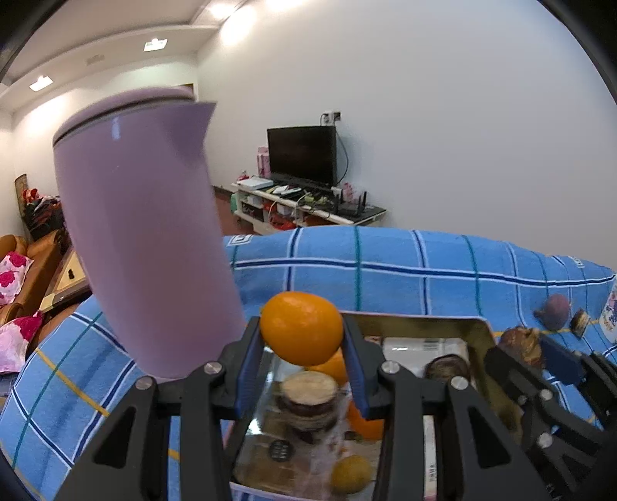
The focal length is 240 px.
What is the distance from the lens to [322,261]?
26.4cm

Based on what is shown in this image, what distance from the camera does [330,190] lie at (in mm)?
1571

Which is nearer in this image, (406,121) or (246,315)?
(246,315)

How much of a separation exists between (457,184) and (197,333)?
1.38 metres

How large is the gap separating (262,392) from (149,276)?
125 millimetres

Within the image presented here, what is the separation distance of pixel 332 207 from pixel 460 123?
94.2 cm

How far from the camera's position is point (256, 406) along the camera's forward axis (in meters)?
0.16

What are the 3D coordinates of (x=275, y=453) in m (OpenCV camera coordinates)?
(-0.019, 0.135, 0.128)

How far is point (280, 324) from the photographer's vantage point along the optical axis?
9.5cm

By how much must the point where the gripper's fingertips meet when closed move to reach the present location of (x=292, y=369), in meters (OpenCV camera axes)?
(-0.008, 0.057, 0.061)

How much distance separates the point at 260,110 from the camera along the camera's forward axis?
2045 millimetres

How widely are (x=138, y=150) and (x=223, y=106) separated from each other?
3.38m

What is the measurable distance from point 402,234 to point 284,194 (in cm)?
158.1

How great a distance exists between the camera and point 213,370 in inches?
2.88

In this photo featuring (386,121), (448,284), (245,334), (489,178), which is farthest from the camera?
(386,121)

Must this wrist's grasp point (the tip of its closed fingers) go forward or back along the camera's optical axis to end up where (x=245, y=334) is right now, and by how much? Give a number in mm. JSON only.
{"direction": "back", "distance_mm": 34}

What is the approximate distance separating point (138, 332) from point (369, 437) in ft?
0.60

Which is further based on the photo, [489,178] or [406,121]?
[406,121]

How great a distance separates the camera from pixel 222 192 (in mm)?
3425

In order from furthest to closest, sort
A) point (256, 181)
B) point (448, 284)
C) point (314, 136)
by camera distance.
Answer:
point (256, 181)
point (314, 136)
point (448, 284)

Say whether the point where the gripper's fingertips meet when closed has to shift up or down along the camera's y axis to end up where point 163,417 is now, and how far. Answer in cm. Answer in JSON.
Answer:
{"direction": "down", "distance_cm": 1.8}

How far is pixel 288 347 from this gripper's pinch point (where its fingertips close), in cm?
3.7

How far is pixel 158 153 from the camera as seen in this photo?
0.340ft

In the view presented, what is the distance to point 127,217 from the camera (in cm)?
10.5

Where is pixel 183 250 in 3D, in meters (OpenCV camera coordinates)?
(-0.077, -0.009, 0.141)

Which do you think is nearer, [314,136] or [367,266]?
[367,266]

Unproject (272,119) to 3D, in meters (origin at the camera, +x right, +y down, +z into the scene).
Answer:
(-0.283, -1.399, 1.966)
